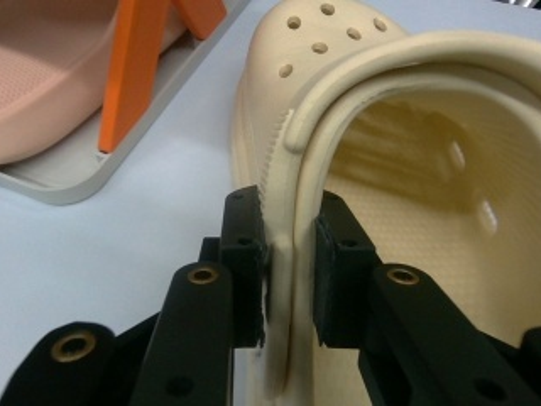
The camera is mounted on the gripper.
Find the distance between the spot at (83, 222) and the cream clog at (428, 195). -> 15 centimetres
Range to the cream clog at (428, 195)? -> 14 centimetres
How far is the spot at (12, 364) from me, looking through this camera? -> 13 centimetres
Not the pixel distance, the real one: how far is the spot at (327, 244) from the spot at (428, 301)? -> 2 centimetres
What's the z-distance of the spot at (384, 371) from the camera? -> 7 centimetres
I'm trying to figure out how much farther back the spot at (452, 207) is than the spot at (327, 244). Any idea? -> 6 centimetres
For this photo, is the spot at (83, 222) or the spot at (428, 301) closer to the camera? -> The spot at (428, 301)
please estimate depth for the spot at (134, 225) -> 17 centimetres
